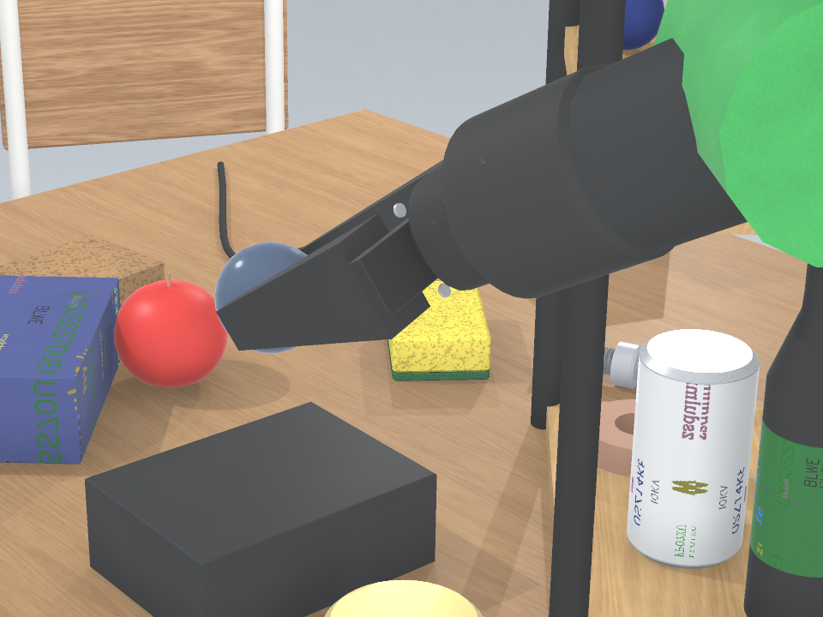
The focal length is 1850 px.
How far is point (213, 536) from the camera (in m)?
0.987
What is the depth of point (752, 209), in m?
0.503
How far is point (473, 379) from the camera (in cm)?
130.4
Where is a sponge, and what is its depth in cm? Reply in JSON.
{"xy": [443, 339], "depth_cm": 129.1}
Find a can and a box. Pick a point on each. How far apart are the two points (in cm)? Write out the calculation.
Can: pixel (692, 447), depth: about 100.7 cm
Box: pixel (261, 519), depth: about 100.3 cm
Offset in the image plane: about 23.7 cm
Depth offset = 100.7 - 100.3 = 0.4 cm
Total distance = sqrt(offset in the image plane^2 + depth offset^2) = sqrt(23.7^2 + 0.4^2) = 23.7 cm
